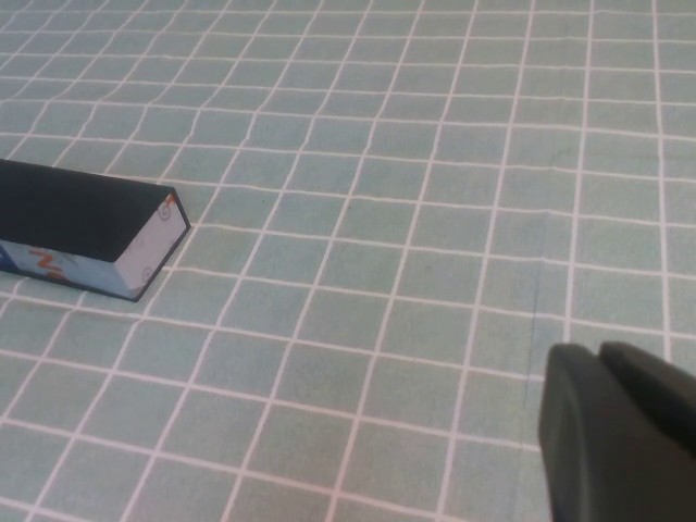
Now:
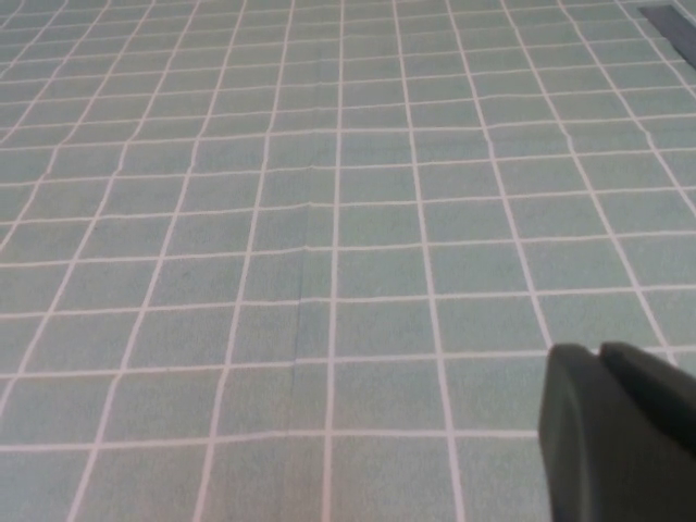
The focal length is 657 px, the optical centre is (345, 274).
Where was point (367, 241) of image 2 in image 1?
[604, 261]
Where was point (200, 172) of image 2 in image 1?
[442, 159]
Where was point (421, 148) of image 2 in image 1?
[670, 160]
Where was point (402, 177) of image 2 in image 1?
[647, 193]
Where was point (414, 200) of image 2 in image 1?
[658, 221]
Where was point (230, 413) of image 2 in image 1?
[469, 414]
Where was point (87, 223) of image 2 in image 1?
[342, 201]
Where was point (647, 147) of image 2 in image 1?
out of view
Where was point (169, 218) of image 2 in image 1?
[413, 205]
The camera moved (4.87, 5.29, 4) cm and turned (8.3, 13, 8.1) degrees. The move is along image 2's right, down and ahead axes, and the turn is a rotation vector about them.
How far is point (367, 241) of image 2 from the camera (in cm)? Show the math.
Match in image 1: (604, 261)
Lens distortion: small
With the camera's turn undone = (604, 261) rotated by (-8.3, -13, -8.1) degrees = (447, 330)
Parallax in y = 330 − 241 = 89 px
Pixels from centre = 330 − 274 = 56 px
Depth = (focal length × move down − pixels from centre × move ahead) ÷ parallax = (657 × 5.29 − 56 × 4) ÷ 89 = (3475.53 − 224) ÷ 89 = 3251.53 ÷ 89 = 36.5 cm
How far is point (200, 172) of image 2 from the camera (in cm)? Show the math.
Match in image 1: (442, 159)
Lens distortion: small
With the camera's turn undone = (442, 159) rotated by (-8.3, -13, -8.1) degrees = (282, 254)
Parallax in x = 282 − 200 = 82 px
Pixels from centre = 282 − 345 = -63 px
Depth = (focal length × move right − pixels from centre × move ahead) ÷ parallax = (657 × 4.87 − (-63) × 4) ÷ 82 = (3199.59 − (-252)) ÷ 82 = 3451.59 ÷ 82 = 42.1 cm
